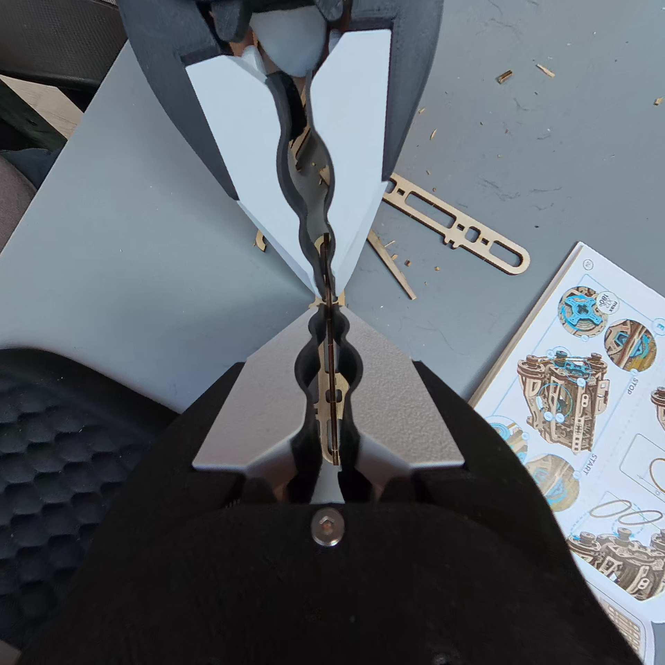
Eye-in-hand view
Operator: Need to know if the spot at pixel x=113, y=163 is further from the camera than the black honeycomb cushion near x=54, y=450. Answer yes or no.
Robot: Yes.
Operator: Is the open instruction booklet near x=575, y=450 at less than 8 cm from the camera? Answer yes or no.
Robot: No.
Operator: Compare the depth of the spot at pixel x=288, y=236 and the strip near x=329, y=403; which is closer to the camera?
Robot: The spot at pixel x=288, y=236.
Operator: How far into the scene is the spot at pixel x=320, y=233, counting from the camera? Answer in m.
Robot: 0.168 m.
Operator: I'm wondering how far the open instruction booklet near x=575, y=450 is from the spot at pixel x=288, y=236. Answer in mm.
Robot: 183 mm.
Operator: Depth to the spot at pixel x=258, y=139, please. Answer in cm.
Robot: 9.9 cm.
